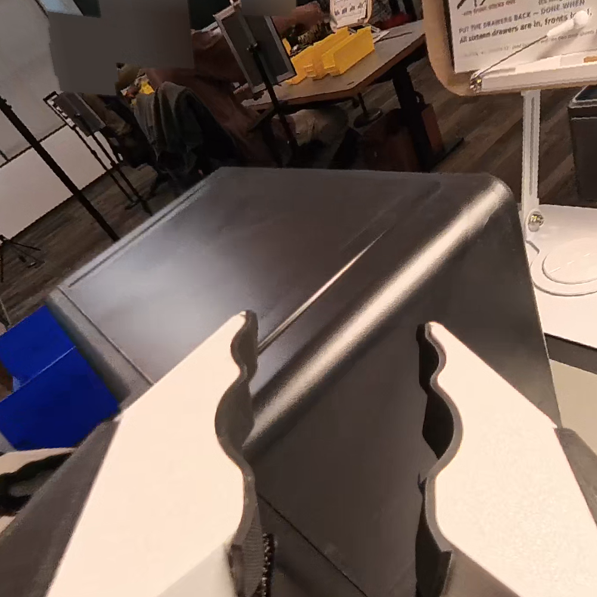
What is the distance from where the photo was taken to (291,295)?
0.19 meters

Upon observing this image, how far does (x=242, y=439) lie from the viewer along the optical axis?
10.8 centimetres

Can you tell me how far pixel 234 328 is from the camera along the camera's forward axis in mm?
125

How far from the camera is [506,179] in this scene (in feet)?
7.71

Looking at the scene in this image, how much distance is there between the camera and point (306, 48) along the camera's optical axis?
2.78m

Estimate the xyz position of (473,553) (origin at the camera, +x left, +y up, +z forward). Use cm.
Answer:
(-2.5, -3.7, 6.3)

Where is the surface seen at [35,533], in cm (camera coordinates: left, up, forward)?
(3.8, -3.5, 7.1)

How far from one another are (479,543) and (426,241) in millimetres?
128

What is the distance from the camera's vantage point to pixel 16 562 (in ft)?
0.22

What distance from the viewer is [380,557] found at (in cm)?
18.6

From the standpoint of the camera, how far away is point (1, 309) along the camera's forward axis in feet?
15.88

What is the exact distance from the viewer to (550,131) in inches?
97.96

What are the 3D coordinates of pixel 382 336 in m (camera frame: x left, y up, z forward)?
(-0.030, -0.014, 0.164)
